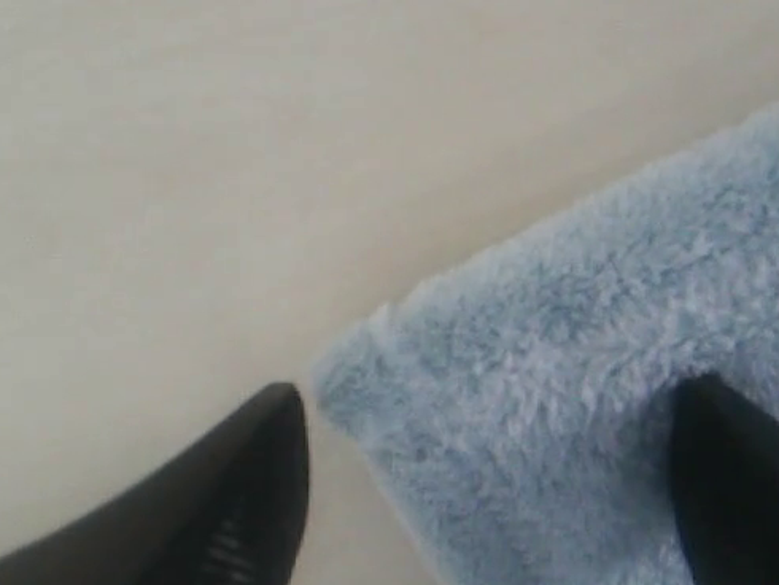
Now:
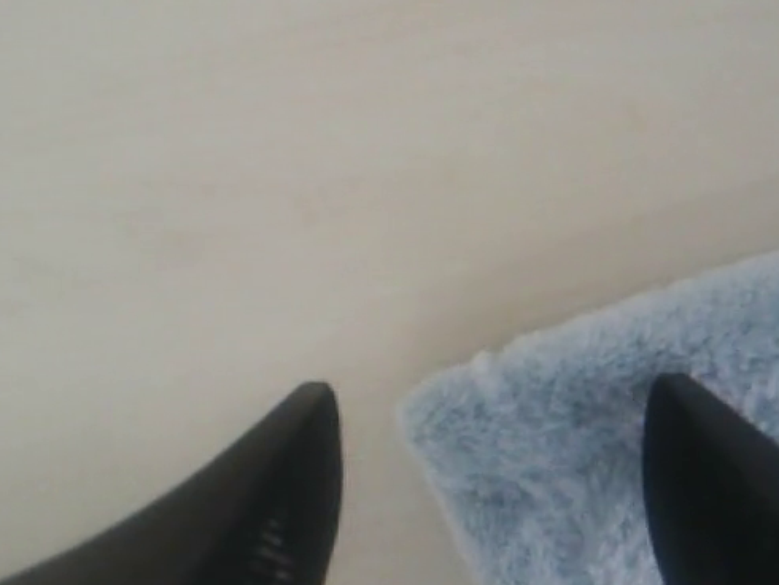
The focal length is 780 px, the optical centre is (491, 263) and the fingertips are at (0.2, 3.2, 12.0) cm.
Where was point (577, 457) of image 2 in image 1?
[493, 404]
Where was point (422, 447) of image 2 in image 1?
[328, 411]
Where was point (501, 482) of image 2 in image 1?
[418, 439]
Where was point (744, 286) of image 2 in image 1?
[643, 192]
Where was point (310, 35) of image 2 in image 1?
out of view
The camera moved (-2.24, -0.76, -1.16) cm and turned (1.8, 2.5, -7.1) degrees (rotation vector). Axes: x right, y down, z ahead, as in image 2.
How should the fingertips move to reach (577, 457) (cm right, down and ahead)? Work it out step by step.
Same point in image 1: (493, 404)
Lens distortion: small
Without the rotation = (493, 404) rotated by (-1.8, -2.5, 7.1) degrees = (440, 427)
Disparity in x = 440 - 577 = -137 px
Pixels from centre = 440 - 491 = -51 px
Depth = (focal length × move right - pixels from centre × move ahead) / disparity = (780 × (-2.24) - (-51) × (-1.16)) / (-137) = (-1747.2 - 59.16) / (-137) = -1806.36 / (-137) = 13.2 cm
Right of the camera = (x - centre x) × depth / focal length = (577 - 491) × 13.2 / 780 = 1.5 cm
Down from the camera = (y - centre y) × depth / focal length = (457 - 263) × 13.2 / 780 = 3.3 cm
Offset = (right, down, depth) - fingertips = (1.5, 3.3, 13.2) - (0.2, 3.2, 12.0) = (1.3, 0.1, 1.2) cm
Between the fingers? maybe
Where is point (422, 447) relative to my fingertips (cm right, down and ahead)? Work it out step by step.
Same point in image 1: (328, 411)
Lens distortion: small
Without the rotation = (328, 411) rotated by (-1.8, -2.5, 7.1) degrees = (272, 414)
Disparity in x = 272 - 422 = -150 px
Pixels from centre = 272 - 491 = -219 px
Depth = (focal length × move right - pixels from centre × move ahead) / disparity = (780 × (-2.24) - (-219) × (-1.16)) / (-150) = (-1747.2 - 254.04) / (-150) = -2001.24 / (-150) = 13.3 cm
Right of the camera = (x - centre x) × depth / focal length = (422 - 491) × 13.3 / 780 = -1.2 cm
Down from the camera = (y - centre y) × depth / focal length = (447 - 263) × 13.3 / 780 = 3.1 cm
Offset = (right, down, depth) - fingertips = (-1.2, 3.1, 13.3) - (0.2, 3.2, 12.0) = (-1.4, -0.1, 1.3) cm
Between the fingers? maybe
